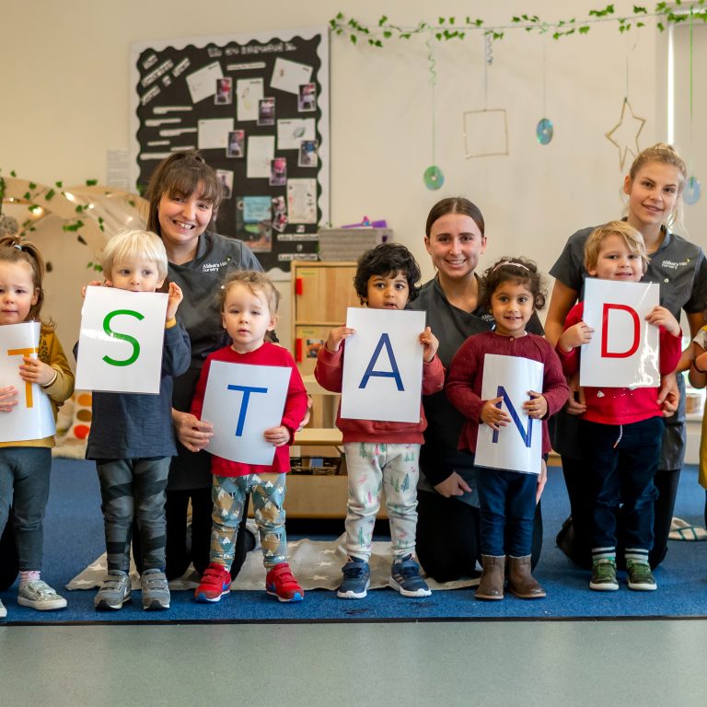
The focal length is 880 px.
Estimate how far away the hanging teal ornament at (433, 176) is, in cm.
504.9
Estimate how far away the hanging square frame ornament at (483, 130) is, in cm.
512.5
